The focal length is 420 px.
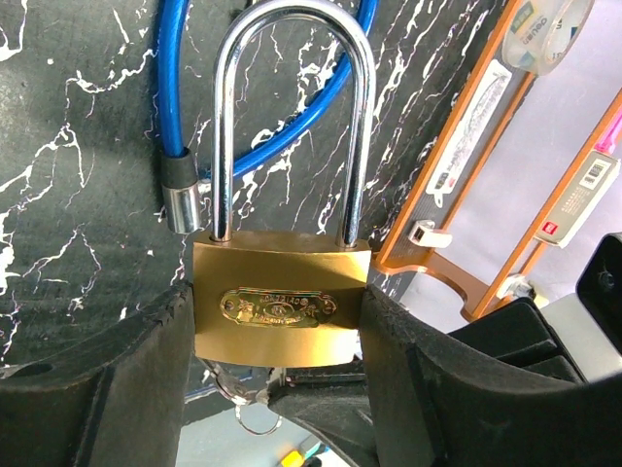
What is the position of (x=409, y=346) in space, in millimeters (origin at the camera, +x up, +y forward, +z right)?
(-23, 88, 20)

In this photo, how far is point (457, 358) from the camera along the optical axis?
0.08 metres

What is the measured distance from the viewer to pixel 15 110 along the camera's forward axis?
20.1 cm

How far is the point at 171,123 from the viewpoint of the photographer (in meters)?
0.25

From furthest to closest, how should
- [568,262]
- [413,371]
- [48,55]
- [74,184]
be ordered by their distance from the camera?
[568,262] → [74,184] → [48,55] → [413,371]

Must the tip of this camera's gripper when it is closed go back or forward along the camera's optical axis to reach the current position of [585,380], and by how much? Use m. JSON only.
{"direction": "forward", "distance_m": 0.027}

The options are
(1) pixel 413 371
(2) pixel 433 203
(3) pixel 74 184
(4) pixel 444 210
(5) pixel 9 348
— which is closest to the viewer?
(1) pixel 413 371

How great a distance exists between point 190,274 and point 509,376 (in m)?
0.32

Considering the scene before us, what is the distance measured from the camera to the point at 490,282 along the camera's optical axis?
77.9 cm

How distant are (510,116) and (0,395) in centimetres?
71.9

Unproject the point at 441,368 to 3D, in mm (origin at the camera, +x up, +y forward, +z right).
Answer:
(-23, 74, 23)

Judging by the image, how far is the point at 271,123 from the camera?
33.4 cm

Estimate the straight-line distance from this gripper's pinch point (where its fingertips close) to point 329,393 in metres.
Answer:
0.05

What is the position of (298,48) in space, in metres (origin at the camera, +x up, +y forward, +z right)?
(0.138, 0.313, -0.009)

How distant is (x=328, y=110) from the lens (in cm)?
37.7

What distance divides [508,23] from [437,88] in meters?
0.10

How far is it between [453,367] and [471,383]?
0.01 meters

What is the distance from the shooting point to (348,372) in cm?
17.8

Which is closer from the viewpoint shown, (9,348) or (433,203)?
(9,348)

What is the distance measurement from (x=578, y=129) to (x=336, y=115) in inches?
20.46

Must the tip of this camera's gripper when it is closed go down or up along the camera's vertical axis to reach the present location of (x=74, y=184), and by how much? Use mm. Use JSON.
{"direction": "up", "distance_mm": 49}

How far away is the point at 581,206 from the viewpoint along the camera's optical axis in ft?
1.64

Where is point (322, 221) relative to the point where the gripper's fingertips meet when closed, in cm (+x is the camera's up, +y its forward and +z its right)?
(3.3, 32.2, 2.4)

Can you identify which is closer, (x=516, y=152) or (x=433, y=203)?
(x=433, y=203)

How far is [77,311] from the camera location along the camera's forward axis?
0.29m

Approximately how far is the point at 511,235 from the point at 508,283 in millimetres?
241
